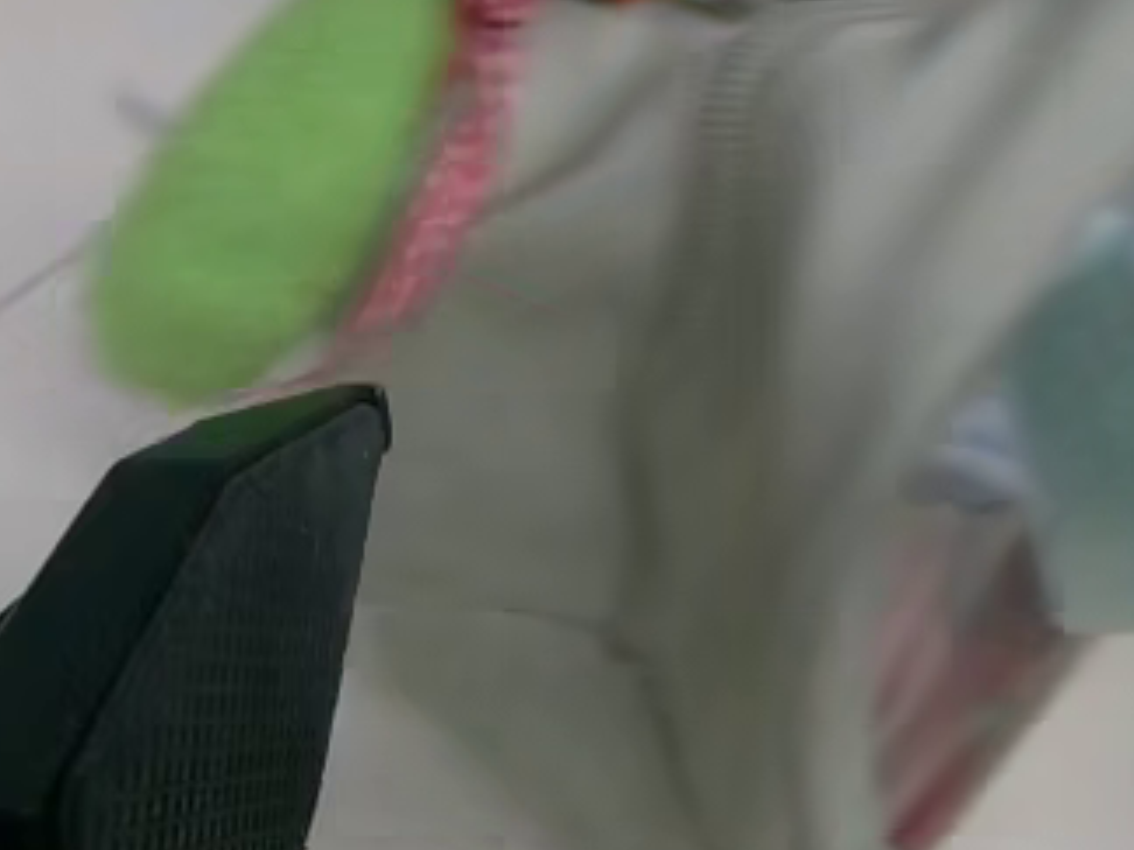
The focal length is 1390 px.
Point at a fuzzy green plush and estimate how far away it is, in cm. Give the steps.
Location: (250, 229)
Edge pixels: (199, 99), (391, 227)
Size in the image = sqrt((391 - 199)**2 + (227 - 99)**2) = 231 px
True size ~ 2.4 cm
Depth = focal length * true size / size in the image = 1390 * 2.4 / 231 = 14.4 cm
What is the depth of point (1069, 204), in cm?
14.2
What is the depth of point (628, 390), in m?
0.17
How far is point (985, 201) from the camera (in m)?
0.14
